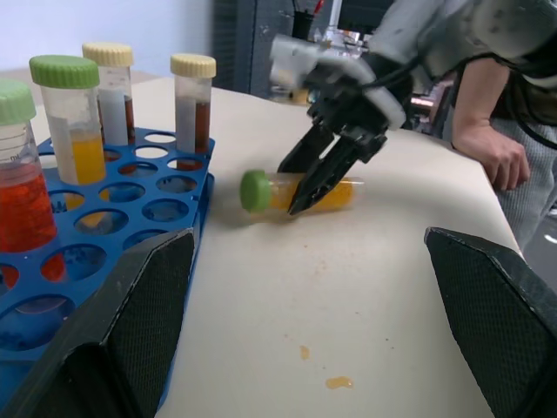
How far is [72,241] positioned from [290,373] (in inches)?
5.14

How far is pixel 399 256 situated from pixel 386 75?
5.51 inches

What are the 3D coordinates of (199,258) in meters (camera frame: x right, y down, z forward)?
(-0.056, 0.033, 0.245)

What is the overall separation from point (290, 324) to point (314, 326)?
15 millimetres

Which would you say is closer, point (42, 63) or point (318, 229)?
point (42, 63)

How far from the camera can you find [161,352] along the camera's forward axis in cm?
7.4

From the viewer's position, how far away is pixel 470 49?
251 millimetres

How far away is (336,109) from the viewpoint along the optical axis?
0.815ft

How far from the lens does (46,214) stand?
16.8 cm

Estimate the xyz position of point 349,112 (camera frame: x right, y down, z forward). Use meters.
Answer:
(0.052, -0.072, 0.249)

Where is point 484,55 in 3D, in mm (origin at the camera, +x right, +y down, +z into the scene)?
(159, -121, 262)

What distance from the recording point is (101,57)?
0.245 meters

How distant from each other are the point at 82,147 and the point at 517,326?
23.3 centimetres

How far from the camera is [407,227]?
1.050ft

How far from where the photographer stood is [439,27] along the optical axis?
0.813 feet

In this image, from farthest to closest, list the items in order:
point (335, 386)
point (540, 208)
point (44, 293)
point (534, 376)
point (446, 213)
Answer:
point (540, 208)
point (446, 213)
point (335, 386)
point (44, 293)
point (534, 376)

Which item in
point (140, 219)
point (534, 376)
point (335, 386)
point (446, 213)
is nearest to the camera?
point (534, 376)

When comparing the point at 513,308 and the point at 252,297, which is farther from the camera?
the point at 252,297

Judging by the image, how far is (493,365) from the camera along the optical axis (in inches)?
2.77

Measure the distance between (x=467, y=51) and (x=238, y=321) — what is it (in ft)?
0.823

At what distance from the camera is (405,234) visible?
1.012 ft

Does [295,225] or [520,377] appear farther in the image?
[295,225]

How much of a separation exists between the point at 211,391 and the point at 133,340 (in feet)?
0.383
